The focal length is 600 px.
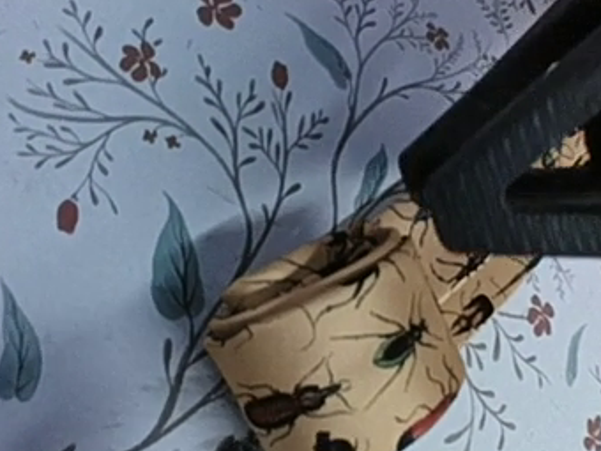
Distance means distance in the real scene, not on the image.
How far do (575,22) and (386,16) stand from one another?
97 millimetres

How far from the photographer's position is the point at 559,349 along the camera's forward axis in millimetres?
230

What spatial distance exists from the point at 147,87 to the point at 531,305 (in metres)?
0.166

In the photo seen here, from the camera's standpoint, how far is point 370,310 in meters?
0.131

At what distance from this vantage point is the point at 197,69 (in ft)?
0.555

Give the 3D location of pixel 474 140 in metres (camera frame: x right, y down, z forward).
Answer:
(0.035, -0.017, 0.117)

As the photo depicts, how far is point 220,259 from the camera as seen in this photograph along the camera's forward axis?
158 mm

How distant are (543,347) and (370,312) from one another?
127 millimetres

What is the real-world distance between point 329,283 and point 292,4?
11.1cm

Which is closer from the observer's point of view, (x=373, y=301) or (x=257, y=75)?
(x=373, y=301)

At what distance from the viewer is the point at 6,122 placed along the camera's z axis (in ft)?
0.439

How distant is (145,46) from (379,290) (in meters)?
0.094

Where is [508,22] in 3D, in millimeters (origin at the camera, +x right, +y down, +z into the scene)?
(107, -101, 282)

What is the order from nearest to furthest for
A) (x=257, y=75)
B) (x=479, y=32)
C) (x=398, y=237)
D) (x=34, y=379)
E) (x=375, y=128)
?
(x=34, y=379)
(x=398, y=237)
(x=257, y=75)
(x=375, y=128)
(x=479, y=32)

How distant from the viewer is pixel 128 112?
15.3 centimetres

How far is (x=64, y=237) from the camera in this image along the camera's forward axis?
136mm

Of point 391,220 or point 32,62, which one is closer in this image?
point 32,62

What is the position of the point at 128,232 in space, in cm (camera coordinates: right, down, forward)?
(-4.3, 0.2, 14.5)

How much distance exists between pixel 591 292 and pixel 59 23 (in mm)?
242

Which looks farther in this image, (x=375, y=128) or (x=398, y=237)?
(x=375, y=128)

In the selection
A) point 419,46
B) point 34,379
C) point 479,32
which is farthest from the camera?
point 479,32

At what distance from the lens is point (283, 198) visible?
0.174m

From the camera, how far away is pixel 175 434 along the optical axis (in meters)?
0.138
